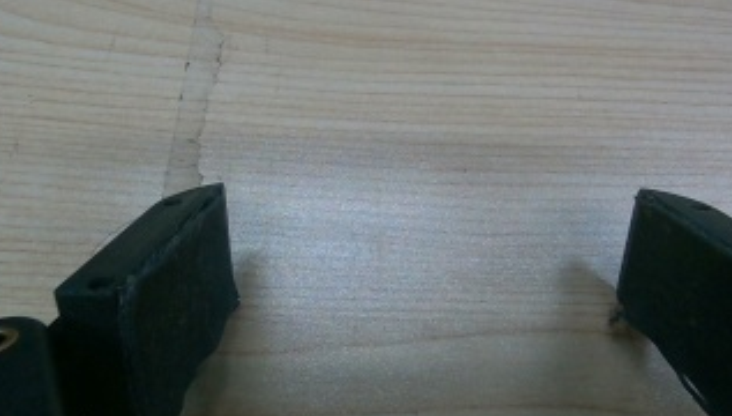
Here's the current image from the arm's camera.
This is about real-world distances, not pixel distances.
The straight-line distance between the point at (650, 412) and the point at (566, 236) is 3.9 centimetres.
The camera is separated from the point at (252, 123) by 13.1 centimetres.
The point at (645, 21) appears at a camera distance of 14.3 centimetres.
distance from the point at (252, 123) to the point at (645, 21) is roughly 11.6 centimetres
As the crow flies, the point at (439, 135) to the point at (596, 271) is 5.0 centimetres.
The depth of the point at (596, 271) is 11.2 centimetres.
